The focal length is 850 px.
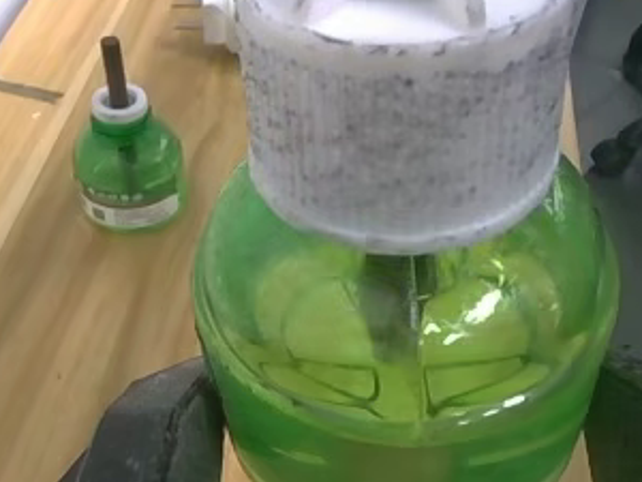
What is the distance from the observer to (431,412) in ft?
0.246

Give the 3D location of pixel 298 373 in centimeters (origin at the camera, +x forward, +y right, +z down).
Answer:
(7.7, -0.2, 1.2)

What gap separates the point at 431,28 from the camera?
0.188ft

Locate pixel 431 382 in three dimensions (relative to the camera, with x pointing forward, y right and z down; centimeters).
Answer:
(7.4, 1.0, 1.3)

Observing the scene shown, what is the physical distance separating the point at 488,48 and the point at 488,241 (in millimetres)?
19

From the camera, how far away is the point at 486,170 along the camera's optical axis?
63 millimetres

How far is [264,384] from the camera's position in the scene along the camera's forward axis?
0.079 meters

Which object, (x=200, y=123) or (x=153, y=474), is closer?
(x=153, y=474)

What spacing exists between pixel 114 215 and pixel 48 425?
98mm

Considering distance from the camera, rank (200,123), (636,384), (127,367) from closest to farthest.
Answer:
1. (636,384)
2. (127,367)
3. (200,123)

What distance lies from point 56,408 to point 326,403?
22.8cm

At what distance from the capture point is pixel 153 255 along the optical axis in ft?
1.099

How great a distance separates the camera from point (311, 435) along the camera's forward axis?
79 mm

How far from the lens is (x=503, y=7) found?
0.058m

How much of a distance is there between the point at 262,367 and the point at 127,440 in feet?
0.045

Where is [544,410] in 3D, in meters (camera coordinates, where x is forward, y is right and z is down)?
(0.078, 0.021, 0.016)

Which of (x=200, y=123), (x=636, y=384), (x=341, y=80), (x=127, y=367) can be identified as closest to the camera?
(x=341, y=80)

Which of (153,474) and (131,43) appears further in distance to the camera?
(131,43)

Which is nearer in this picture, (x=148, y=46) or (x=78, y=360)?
(x=78, y=360)

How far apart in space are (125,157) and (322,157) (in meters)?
0.282

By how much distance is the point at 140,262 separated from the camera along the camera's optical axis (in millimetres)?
333

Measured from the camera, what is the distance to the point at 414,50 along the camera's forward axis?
57mm
